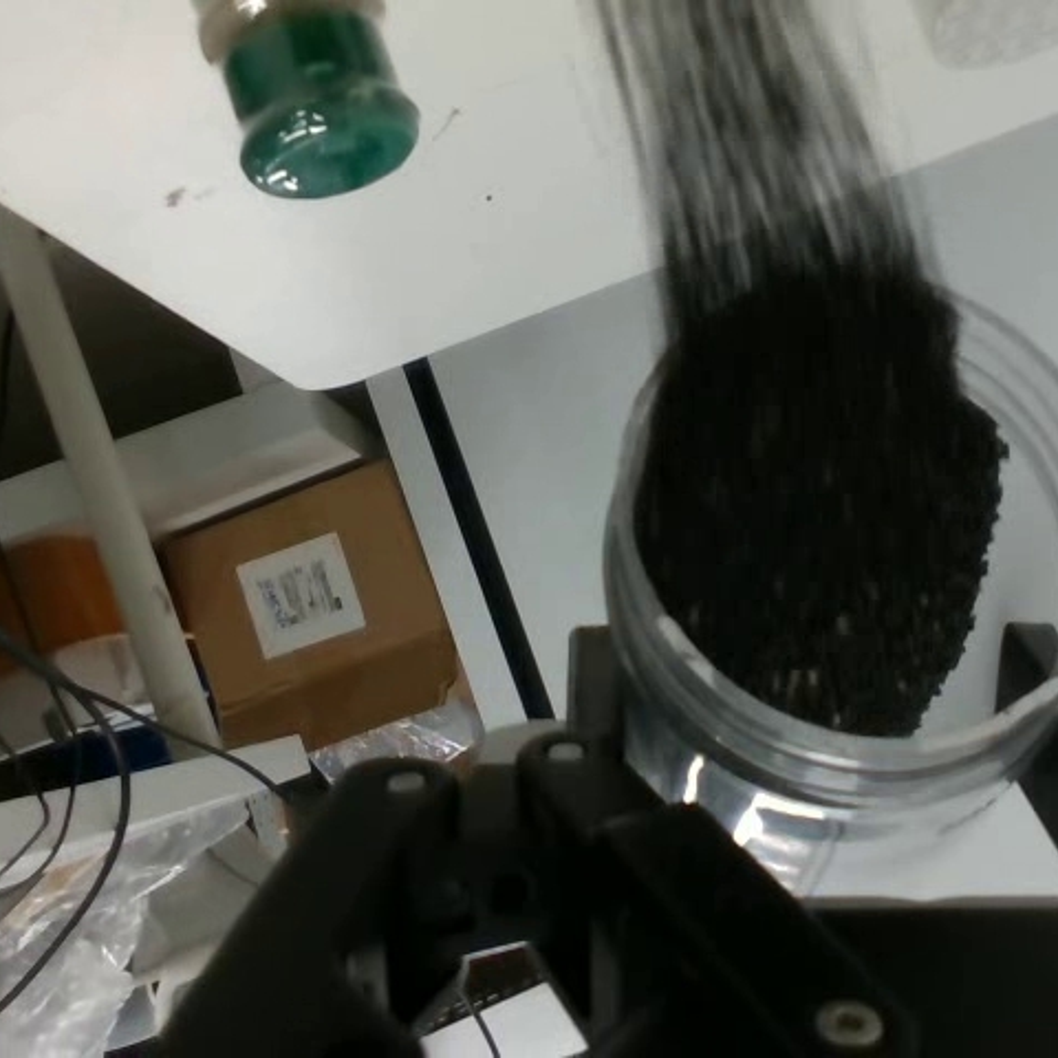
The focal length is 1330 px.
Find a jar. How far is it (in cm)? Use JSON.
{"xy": [325, 111], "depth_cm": 25.5}
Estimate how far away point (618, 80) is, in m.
0.511
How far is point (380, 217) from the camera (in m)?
0.553
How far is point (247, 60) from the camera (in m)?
0.259
